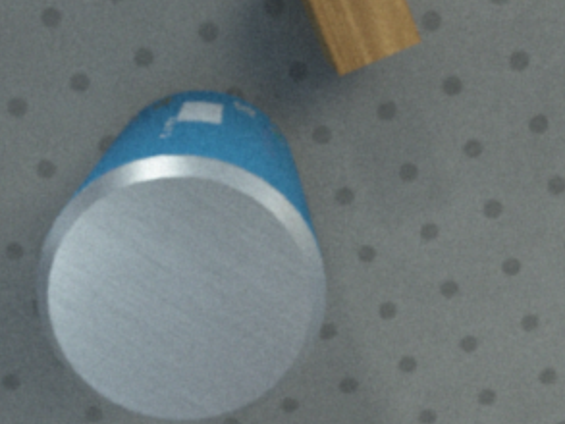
The real-world distance between the spot at pixel (479,195) and the can located at (186,265) is approximately 15.5 cm.
The camera sees the can located at (186,265) at a depth of 18.6 cm.
Straight-line distance, the spot at pixel (461,351) to the spot at pixel (253,411): 9.1 cm.
A straight line from the spot at pixel (409,305) to the spot at pixel (114,101) would be 14.5 cm long.
From the viewpoint of this photo, the spot at pixel (409,305) is 31.4 cm away.
The camera sees the spot at pixel (461,351) at a depth of 32.2 cm.
